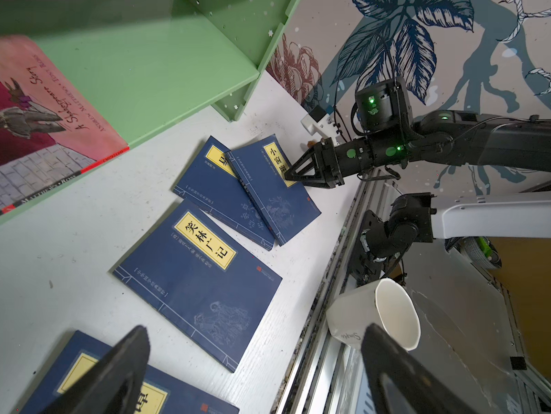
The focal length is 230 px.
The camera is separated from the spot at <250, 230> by 0.389 m.
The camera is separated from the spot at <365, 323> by 0.330 m.
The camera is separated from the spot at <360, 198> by 0.630 m.
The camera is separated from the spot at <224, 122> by 0.491 m.
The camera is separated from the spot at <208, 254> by 0.325 m.
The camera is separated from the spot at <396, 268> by 0.570 m.
